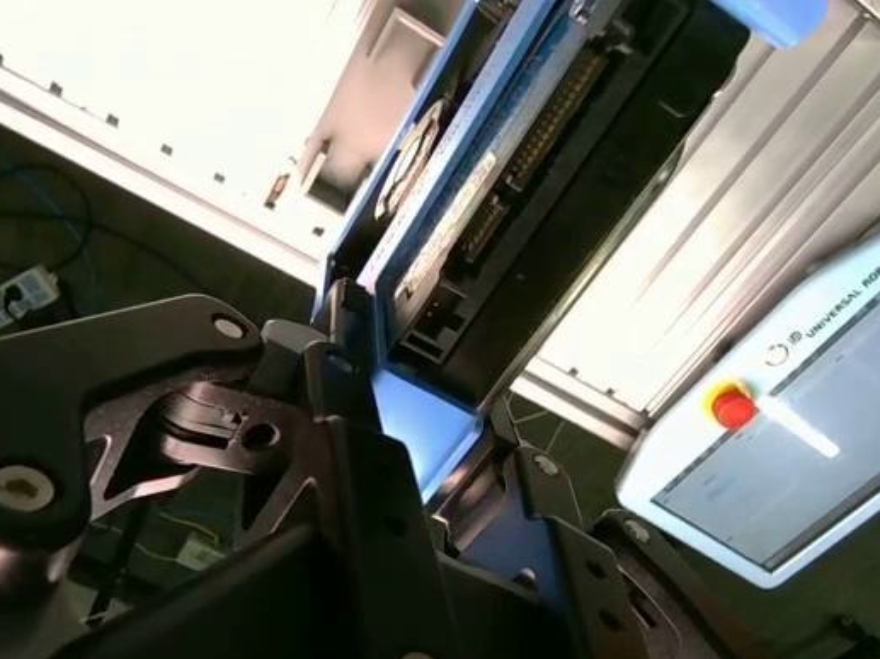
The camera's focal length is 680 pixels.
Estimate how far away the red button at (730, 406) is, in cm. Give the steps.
Real size ≈ 3.1 cm
Edge pixels: (718, 394), (747, 423)
Apparent size = √((747 − 718)² + (423 − 394)²) = 41 px
Depth = focal length × real size / apparent size = 680 × 3.1 / 41 = 51.4 cm
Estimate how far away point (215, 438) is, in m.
0.11
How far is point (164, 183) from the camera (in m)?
0.48
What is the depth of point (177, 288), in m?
1.39
